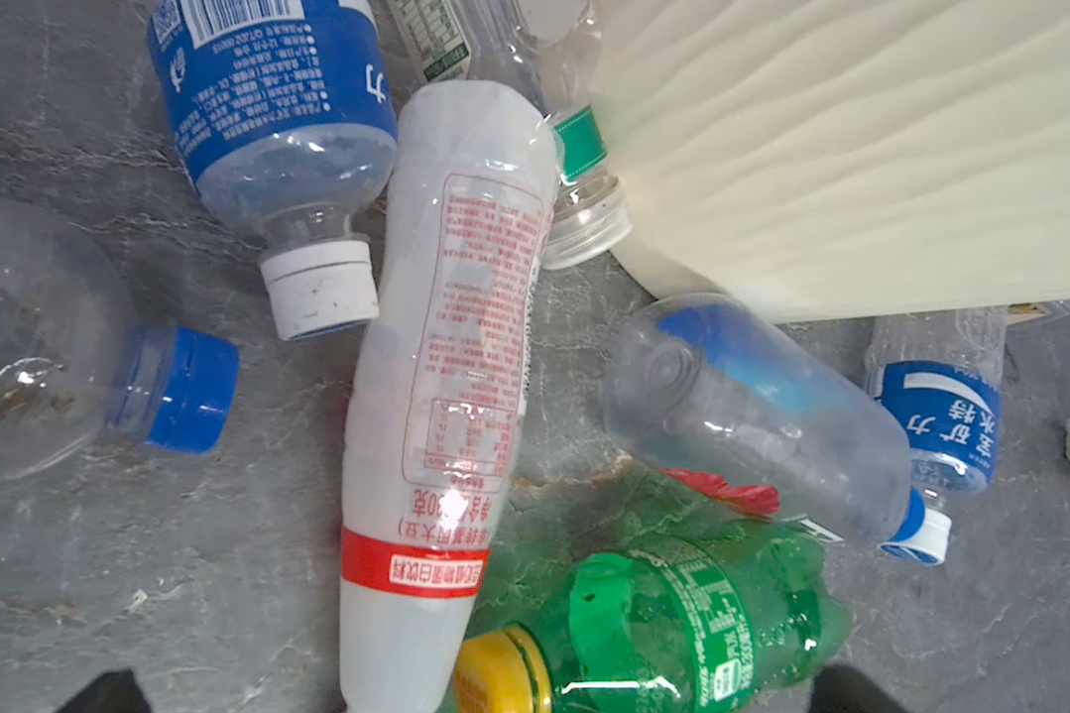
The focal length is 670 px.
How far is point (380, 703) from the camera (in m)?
0.195
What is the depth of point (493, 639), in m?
0.213
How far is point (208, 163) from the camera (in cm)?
17.2
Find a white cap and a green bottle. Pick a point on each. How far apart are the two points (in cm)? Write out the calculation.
White cap: at (316, 277), depth ≈ 18.3 cm
Green bottle: at (680, 624), depth ≈ 22.1 cm
Gap across the image ≈ 15.2 cm
Depth gap = 22.1 - 18.3 = 3.8 cm
Distance = √(gap across the image² + depth gap²) = √(15.2² + 3.8²) = 15.7 cm
